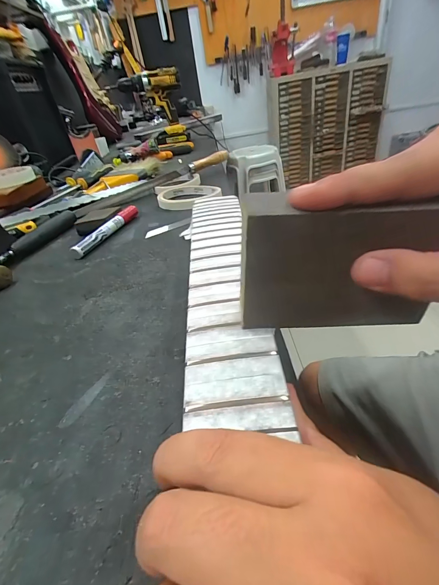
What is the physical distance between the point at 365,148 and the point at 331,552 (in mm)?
2829

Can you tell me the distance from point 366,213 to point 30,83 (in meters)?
1.011

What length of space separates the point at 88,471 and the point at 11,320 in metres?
0.176

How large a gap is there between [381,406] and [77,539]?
0.397 metres

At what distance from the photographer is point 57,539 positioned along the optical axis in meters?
0.125

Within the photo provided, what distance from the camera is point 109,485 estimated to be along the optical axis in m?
0.140

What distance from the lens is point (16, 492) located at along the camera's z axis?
0.470 ft

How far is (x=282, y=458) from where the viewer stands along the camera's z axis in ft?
0.292

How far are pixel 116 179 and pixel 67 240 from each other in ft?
0.757

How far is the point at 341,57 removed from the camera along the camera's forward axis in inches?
77.52

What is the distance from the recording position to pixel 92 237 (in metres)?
0.368

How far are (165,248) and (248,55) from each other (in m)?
2.454

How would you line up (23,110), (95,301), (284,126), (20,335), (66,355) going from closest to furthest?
(66,355) → (20,335) → (95,301) → (23,110) → (284,126)

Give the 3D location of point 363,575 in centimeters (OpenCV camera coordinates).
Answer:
(3.1, 6.0, 6.4)

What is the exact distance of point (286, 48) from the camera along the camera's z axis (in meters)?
1.960

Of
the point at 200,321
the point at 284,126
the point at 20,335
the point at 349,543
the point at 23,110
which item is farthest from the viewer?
the point at 284,126

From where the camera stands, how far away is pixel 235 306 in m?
0.190

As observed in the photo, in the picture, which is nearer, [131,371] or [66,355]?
[131,371]

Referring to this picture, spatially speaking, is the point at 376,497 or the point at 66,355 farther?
the point at 66,355

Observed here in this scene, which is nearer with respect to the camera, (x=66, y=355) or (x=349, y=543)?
(x=349, y=543)

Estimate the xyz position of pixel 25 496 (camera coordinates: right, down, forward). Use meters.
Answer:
(-0.092, 0.096, 0.141)

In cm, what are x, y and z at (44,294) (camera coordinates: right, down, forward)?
(-17.5, 0.2, 29.7)

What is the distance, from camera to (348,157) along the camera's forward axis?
91.33 inches
